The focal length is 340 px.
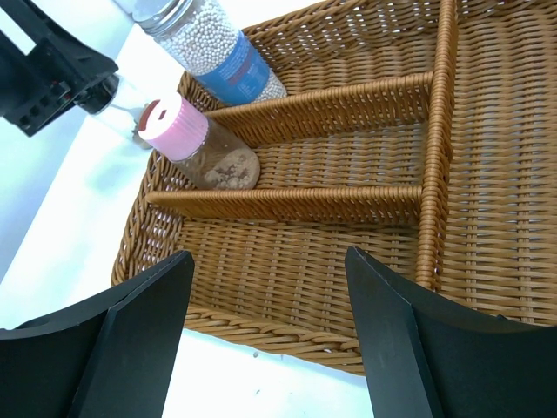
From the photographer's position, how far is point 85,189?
53.8 centimetres

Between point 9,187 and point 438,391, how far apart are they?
2.484ft

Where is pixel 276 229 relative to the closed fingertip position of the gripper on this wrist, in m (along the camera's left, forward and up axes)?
(-0.002, 0.156, 0.004)

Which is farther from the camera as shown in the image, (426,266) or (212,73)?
(212,73)

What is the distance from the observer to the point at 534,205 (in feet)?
0.691

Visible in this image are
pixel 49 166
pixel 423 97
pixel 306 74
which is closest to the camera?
pixel 423 97

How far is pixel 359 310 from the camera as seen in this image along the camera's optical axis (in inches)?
4.90

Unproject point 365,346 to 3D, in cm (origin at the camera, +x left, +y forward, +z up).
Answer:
(-3.0, 11.8, -4.7)

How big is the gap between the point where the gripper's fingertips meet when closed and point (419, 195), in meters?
0.103

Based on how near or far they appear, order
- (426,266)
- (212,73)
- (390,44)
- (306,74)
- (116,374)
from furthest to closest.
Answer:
(306,74)
(390,44)
(212,73)
(426,266)
(116,374)

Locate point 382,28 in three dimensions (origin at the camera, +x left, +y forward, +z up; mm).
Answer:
(-92, 304, 164)

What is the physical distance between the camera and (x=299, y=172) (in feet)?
1.034

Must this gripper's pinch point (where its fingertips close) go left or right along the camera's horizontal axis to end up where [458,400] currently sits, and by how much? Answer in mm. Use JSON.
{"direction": "right", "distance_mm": 37}

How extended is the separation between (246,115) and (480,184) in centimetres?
19.6

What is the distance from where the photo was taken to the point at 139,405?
0.305ft

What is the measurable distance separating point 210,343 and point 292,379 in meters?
0.088

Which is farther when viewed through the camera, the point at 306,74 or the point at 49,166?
the point at 49,166

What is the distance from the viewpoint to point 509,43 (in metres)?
0.257

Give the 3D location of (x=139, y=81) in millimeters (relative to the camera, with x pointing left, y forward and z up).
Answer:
(241, 584, 225)

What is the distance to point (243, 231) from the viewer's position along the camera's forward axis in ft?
1.056

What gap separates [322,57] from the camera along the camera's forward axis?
350mm

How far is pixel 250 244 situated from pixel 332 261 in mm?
83

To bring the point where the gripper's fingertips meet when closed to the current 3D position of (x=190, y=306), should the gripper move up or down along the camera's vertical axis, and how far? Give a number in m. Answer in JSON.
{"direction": "down", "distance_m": 0.052}

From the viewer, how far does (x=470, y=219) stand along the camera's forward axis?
22.6 cm

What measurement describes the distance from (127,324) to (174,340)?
0.133ft

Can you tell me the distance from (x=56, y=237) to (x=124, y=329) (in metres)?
0.542

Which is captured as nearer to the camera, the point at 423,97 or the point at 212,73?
the point at 423,97
